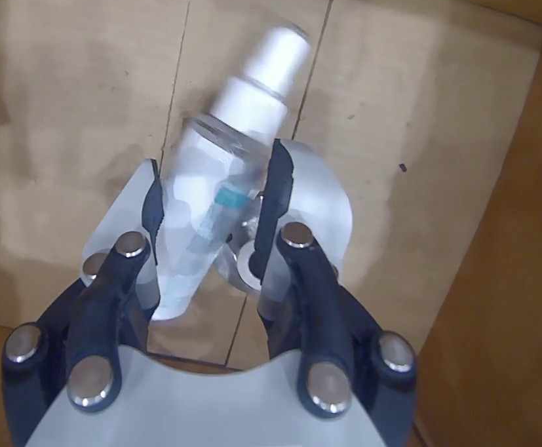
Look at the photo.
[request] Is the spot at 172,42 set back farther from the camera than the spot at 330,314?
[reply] Yes
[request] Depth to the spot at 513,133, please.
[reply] The spot at 513,133 sits about 166 mm away.
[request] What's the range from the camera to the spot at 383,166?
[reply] 164 mm from the camera.
